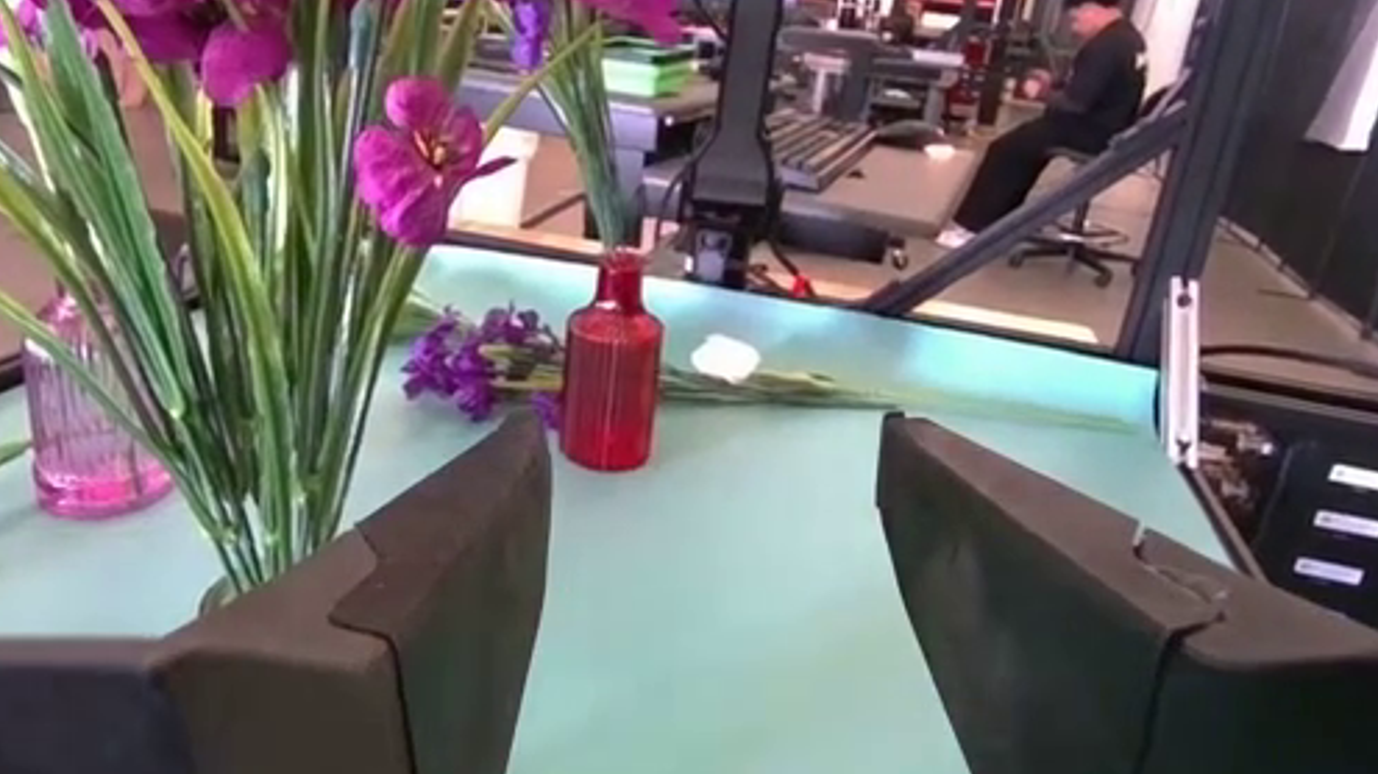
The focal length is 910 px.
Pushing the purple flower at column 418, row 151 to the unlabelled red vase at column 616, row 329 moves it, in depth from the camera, farther
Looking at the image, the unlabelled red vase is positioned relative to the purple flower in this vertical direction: down.
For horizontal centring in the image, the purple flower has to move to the right.
